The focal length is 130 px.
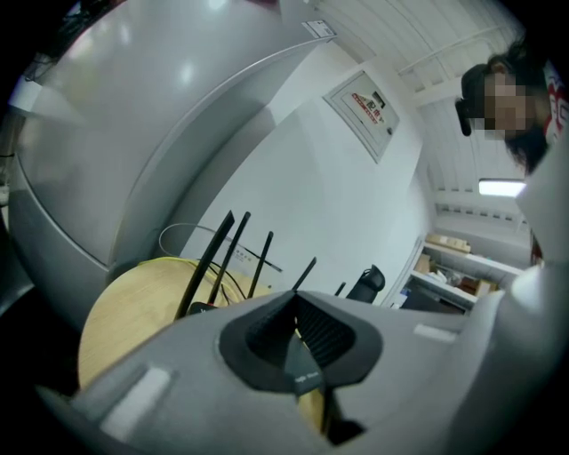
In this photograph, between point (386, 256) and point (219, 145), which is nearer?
point (219, 145)

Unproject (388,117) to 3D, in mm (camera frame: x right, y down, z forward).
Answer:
(643, -684, 587)

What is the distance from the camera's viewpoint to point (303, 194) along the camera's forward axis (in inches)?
20.33

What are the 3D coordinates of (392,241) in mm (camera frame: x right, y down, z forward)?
(977, 150, 1058)

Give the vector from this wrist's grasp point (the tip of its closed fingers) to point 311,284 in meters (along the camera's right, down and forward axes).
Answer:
(0.107, 0.234, 0.497)

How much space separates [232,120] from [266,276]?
58.3 cm

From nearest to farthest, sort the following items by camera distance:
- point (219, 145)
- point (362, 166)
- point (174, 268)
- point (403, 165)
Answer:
1. point (174, 268)
2. point (219, 145)
3. point (362, 166)
4. point (403, 165)

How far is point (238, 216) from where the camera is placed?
46.1 centimetres

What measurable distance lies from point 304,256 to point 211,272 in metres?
0.371

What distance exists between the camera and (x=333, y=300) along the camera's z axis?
0.274ft

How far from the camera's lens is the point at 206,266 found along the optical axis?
13.6 centimetres

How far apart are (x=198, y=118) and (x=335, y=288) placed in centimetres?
82.9

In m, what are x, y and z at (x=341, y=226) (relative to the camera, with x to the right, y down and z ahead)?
(0.252, 0.005, 0.597)

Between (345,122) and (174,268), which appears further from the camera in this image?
(345,122)

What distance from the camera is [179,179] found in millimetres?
329

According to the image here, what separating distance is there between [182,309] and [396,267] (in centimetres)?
170.1

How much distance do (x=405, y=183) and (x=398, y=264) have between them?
37.45 inches

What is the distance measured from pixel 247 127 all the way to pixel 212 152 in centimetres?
22.4

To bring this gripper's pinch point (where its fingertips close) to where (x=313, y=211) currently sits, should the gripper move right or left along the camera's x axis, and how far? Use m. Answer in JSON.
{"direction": "right", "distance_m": 0.098}

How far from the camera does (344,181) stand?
1.840ft

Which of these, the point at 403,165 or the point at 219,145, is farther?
the point at 403,165

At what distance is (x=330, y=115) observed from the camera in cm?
48.5

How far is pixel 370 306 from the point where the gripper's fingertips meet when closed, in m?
0.060

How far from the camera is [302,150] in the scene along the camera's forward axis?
48.3 cm

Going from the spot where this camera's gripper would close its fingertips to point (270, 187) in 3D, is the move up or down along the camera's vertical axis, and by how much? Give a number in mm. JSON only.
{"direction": "up", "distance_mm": 193}

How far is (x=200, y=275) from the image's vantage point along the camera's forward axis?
0.132m

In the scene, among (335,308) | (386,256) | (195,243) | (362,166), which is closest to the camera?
(335,308)
